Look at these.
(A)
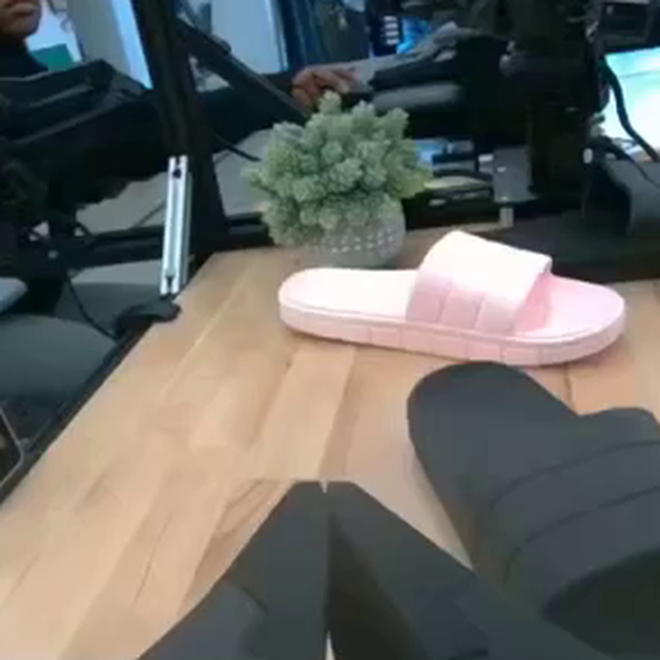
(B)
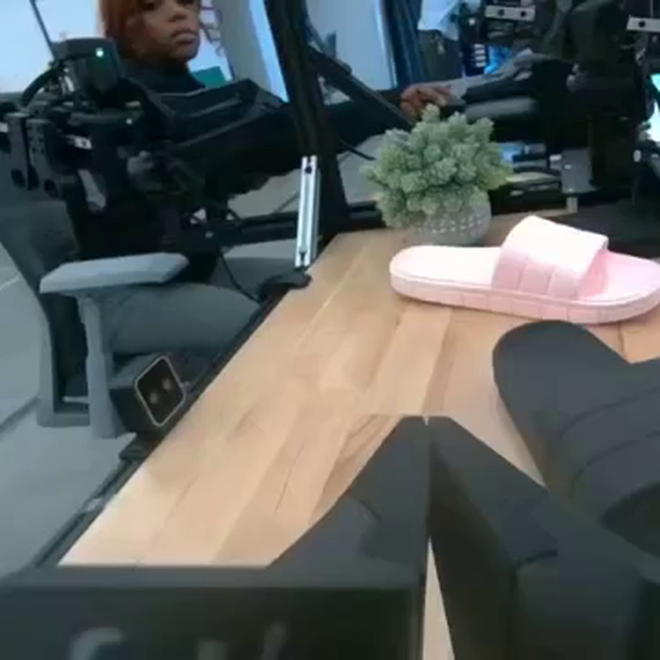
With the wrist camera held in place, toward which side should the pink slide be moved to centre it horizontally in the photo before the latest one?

left

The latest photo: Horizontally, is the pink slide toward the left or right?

right

